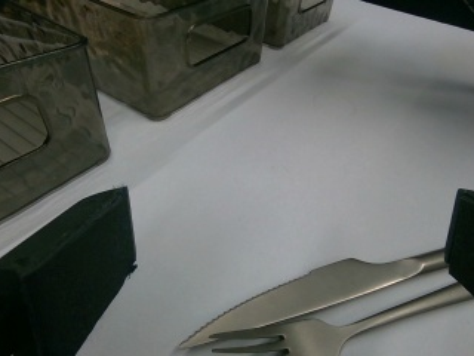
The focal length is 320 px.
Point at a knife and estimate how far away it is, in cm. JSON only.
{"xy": [348, 278], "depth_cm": 17.3}
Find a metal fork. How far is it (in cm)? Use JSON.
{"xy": [310, 337], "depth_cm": 14.9}
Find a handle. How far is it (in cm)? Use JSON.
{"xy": [454, 294], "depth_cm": 17.2}
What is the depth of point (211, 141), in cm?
24.0
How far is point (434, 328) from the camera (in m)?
0.160
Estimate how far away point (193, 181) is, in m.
0.209
